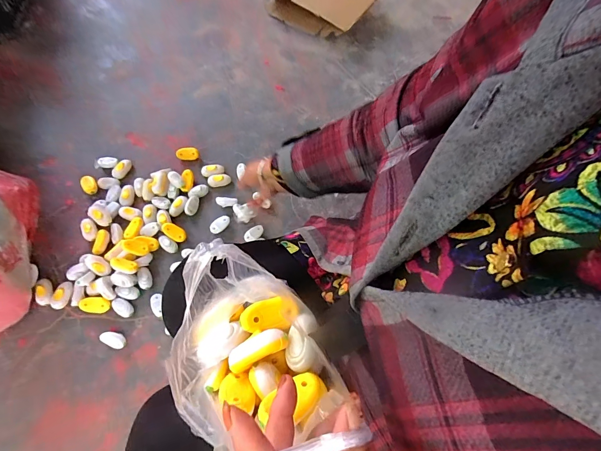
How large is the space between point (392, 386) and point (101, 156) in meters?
0.955

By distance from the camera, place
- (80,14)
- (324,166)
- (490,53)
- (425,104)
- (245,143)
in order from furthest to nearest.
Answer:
(80,14), (245,143), (324,166), (425,104), (490,53)

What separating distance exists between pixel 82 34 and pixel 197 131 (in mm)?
627

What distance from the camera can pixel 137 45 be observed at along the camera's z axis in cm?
110.9

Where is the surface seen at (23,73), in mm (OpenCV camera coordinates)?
(-869, -476, 1020)

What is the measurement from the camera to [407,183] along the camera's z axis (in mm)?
234

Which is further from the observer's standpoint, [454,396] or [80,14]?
[80,14]

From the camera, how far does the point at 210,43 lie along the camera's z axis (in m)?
1.096

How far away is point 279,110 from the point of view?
0.985 meters

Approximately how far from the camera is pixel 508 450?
0.152 m

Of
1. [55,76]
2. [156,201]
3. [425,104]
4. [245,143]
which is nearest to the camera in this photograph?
[425,104]

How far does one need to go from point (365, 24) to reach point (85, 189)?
1089 mm

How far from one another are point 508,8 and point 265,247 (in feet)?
1.128

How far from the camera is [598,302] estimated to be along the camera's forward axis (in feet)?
0.411

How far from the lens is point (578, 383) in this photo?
12.0 centimetres

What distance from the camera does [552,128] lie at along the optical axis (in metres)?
0.149

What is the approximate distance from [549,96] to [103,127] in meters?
1.049

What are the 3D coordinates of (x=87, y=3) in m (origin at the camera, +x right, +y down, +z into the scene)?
(-0.786, -0.821, 1.202)

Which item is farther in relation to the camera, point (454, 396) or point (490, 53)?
point (490, 53)

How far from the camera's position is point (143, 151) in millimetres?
908

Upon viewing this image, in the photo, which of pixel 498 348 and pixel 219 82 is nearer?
pixel 498 348

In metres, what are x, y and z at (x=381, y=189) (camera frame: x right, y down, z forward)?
(0.064, -0.028, 0.258)

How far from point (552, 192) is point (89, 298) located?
842 millimetres
